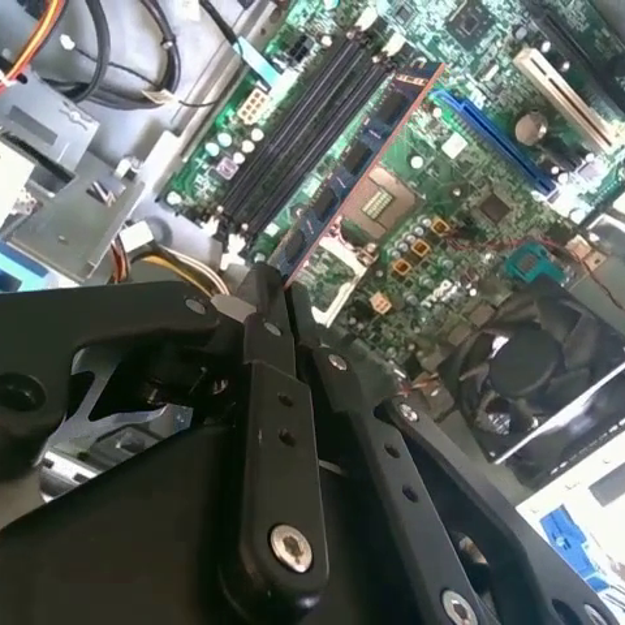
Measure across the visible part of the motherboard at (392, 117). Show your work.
Real size ≈ 24.0 cm
Edges: (277, 34), (578, 251)
Apparent size = √((578 - 277)² + (251 - 34)²) = 371 px
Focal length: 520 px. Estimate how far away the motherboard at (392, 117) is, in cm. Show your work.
Depth = focal length · real size / apparent size = 520 · 24.0 / 371 = 33.6 cm
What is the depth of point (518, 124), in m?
0.321
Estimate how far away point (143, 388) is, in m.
0.106
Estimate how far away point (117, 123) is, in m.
0.333
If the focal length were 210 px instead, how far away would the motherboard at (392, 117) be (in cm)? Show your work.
Depth = focal length · real size / apparent size = 210 · 24.0 / 371 = 13.6 cm
